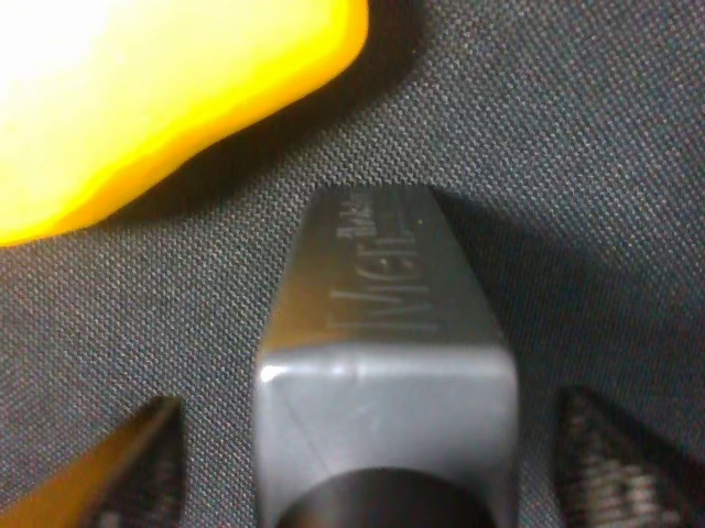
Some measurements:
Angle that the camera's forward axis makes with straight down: 19°
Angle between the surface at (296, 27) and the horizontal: 12°
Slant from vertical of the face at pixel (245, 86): 64°
